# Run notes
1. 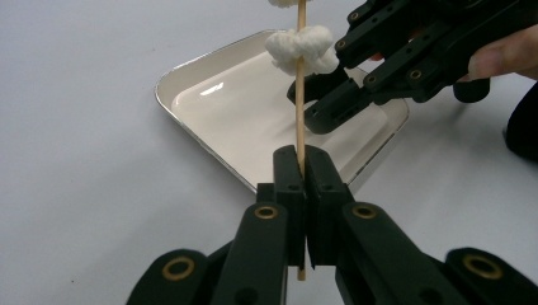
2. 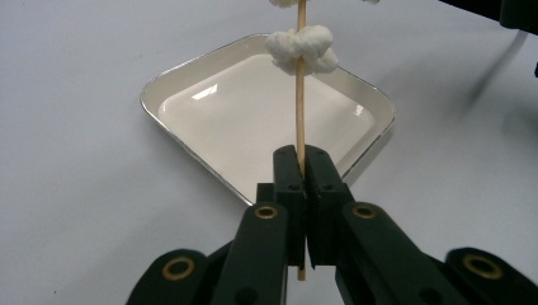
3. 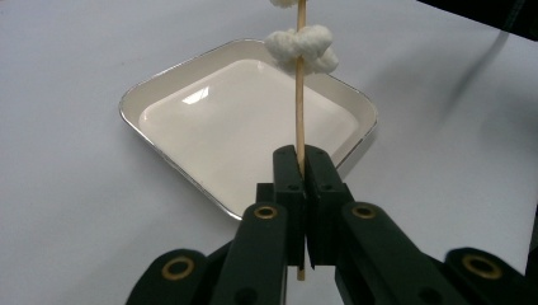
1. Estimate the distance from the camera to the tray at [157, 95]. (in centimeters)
21.3 cm.
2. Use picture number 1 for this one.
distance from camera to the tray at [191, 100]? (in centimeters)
20.9 cm.
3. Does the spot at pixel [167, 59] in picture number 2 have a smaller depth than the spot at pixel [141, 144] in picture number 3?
Nope.
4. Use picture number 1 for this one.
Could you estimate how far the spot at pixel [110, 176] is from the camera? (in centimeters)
16.4 cm.
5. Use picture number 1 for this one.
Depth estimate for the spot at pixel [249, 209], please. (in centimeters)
7.3 cm.
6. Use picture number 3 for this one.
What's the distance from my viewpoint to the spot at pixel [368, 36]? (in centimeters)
33.8 cm.
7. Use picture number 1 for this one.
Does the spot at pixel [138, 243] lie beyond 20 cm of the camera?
Nope.
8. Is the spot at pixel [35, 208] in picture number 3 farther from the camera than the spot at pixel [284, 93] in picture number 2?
Nope.
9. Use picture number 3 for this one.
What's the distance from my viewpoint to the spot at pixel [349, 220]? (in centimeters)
6.5 cm.
